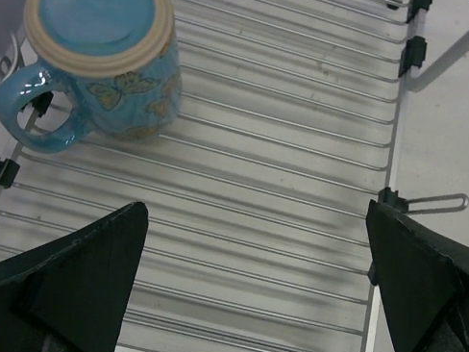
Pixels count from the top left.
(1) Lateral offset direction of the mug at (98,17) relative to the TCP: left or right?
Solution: Left
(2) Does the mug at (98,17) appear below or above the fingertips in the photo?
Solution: Above
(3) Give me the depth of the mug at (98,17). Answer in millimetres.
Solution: Approx. 213 millimetres
